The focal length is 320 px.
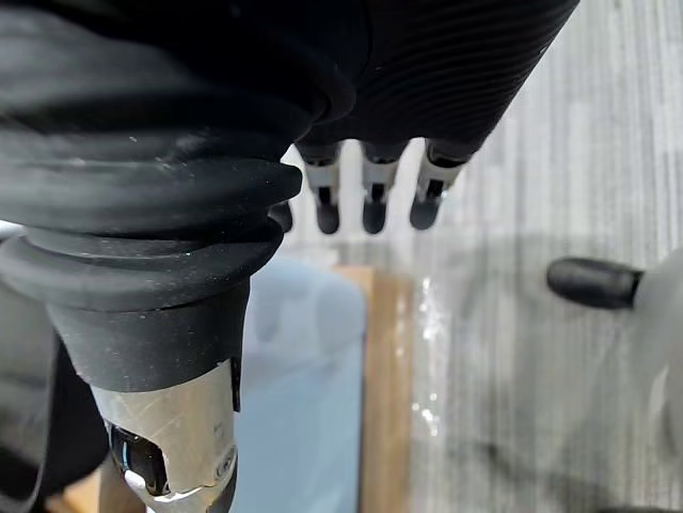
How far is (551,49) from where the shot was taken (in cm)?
53.4

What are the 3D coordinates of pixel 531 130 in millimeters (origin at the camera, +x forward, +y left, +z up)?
(538, -329, 230)

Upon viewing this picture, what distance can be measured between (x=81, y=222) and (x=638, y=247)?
64.3 centimetres

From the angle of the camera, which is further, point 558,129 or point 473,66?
point 558,129

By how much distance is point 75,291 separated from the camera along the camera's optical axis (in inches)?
2.11

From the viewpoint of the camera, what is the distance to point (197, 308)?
0.209 feet

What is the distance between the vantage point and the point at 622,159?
0.49m

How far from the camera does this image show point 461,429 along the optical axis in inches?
21.60

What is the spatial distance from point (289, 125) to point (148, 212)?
0.03 metres

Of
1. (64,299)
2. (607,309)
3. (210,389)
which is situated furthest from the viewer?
(607,309)

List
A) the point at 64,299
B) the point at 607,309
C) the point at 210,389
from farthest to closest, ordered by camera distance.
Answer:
the point at 607,309 > the point at 210,389 > the point at 64,299

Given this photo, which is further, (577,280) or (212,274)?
(577,280)

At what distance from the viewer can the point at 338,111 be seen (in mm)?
75

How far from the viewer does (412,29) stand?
0.07 metres

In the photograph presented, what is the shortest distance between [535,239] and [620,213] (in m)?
0.12

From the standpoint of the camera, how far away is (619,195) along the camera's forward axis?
0.49m

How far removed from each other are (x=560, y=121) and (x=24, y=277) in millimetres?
673

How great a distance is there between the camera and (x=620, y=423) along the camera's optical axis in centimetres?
46.2

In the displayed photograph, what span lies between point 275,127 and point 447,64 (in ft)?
0.15

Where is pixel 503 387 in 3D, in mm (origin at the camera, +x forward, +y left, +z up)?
(527, -275, -191)

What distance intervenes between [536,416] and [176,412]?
1.946 ft

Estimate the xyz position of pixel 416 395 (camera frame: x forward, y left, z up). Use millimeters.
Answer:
(581, -149, -226)
